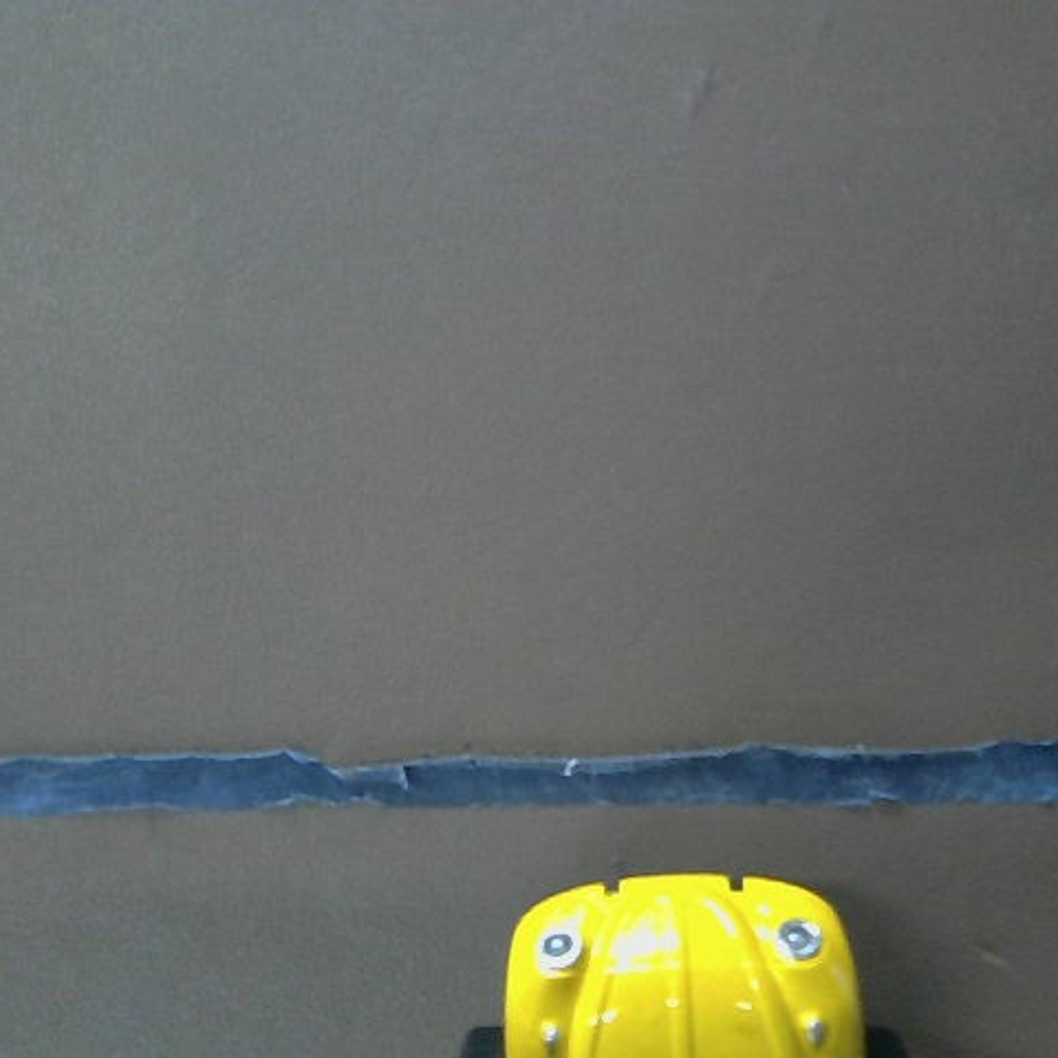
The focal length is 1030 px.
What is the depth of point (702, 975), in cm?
12.4
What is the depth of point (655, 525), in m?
0.160
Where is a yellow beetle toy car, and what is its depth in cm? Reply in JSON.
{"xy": [657, 964], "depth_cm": 12.5}
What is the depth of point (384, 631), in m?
0.162
